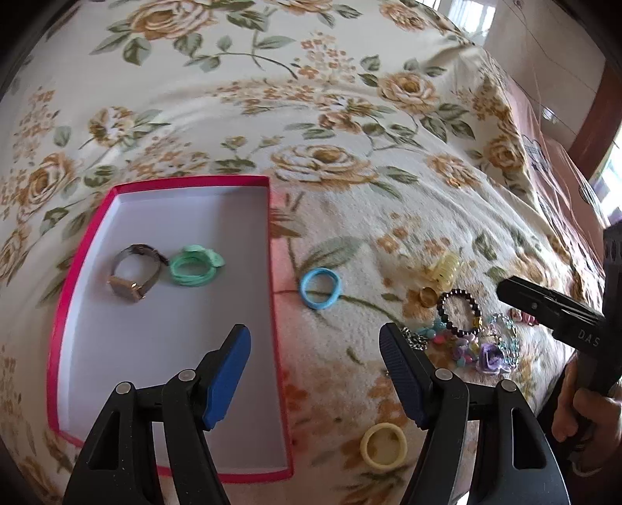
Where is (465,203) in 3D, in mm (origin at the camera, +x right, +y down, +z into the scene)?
(248, -104, 333)

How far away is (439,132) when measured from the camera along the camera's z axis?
0.49 meters

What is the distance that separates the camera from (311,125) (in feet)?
1.25

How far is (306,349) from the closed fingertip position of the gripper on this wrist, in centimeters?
6.4

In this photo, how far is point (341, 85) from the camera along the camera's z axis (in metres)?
0.43

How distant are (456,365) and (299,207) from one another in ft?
0.78

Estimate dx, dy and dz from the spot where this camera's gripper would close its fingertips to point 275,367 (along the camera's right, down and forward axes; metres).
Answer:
(-0.031, 0.042, 0.040)

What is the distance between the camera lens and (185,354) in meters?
0.17

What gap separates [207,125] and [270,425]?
1.452ft

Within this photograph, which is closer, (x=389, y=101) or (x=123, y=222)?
(x=123, y=222)

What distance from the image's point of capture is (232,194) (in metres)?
0.27

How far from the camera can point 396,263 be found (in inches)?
9.74

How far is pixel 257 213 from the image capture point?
0.26 meters

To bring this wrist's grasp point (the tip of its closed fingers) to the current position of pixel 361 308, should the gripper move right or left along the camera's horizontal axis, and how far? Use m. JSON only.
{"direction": "right", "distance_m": 0.042}

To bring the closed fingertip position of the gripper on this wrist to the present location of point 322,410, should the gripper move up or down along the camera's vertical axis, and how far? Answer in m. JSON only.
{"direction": "down", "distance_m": 0.073}

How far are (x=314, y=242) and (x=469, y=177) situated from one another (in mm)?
382

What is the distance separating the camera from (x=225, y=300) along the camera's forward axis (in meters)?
0.20

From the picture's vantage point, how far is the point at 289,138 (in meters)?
0.34

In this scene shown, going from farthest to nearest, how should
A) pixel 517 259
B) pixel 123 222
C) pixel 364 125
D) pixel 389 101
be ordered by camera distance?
pixel 389 101 → pixel 364 125 → pixel 517 259 → pixel 123 222

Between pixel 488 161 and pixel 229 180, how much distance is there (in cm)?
63.5

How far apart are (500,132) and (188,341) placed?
0.81 metres

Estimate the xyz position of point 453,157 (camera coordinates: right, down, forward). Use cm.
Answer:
(31.3, -24.9, 44.2)

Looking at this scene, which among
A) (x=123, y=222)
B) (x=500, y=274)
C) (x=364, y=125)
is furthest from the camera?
(x=364, y=125)

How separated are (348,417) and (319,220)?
20.0 cm

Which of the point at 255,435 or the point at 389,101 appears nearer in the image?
the point at 255,435

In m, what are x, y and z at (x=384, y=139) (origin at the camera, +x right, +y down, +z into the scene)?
(0.132, -0.244, 0.402)

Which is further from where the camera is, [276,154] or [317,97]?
[317,97]
